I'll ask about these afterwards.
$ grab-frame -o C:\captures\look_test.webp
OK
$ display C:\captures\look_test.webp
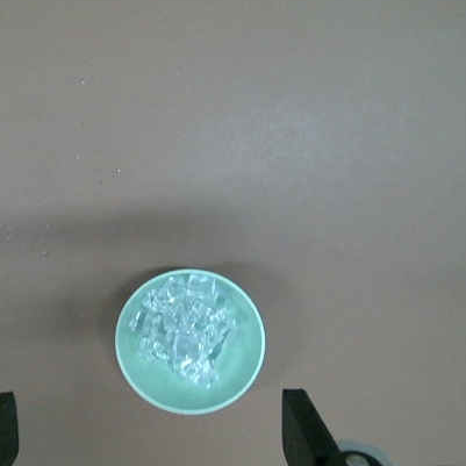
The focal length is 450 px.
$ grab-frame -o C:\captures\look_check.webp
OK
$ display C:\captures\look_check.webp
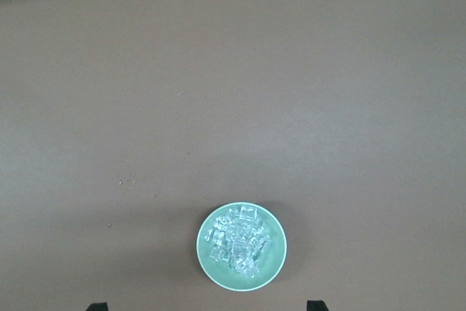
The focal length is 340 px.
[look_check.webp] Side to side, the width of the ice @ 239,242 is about 4 in.
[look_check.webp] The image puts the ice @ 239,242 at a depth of 21 in.
